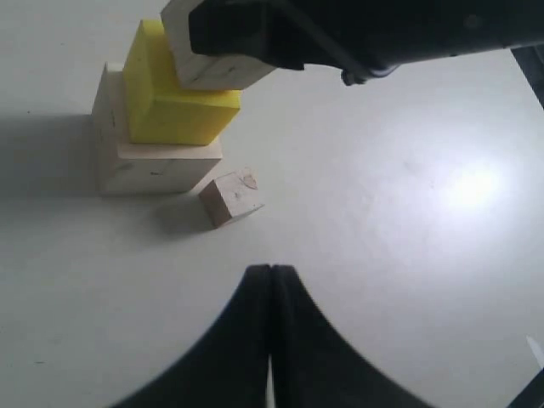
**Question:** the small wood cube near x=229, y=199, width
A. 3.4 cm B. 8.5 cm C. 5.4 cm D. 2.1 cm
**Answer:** C

